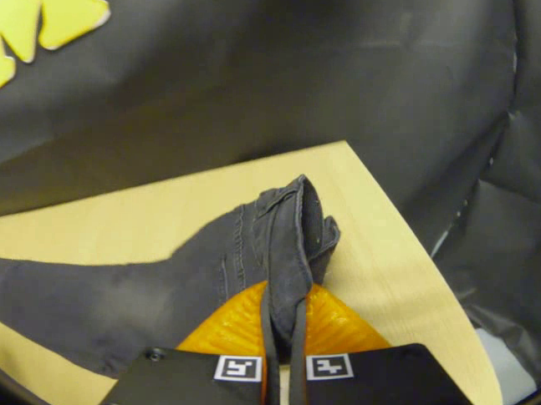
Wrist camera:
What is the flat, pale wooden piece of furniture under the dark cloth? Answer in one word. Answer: Table
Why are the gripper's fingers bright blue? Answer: They aren't blue; the gripper's fingers are orange.
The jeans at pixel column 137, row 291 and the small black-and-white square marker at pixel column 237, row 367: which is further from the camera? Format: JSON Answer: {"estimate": "jeans"}
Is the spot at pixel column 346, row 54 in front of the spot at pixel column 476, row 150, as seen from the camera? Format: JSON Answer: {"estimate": true}
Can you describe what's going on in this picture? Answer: A gripper with orange fingers is at the end of a dark pair of jeans lying on a light wooden table. Dark sheeting covers the background, and part of something bright yellow shows in the top left corner.
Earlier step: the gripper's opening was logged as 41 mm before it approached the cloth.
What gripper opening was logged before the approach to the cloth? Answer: 41 mm
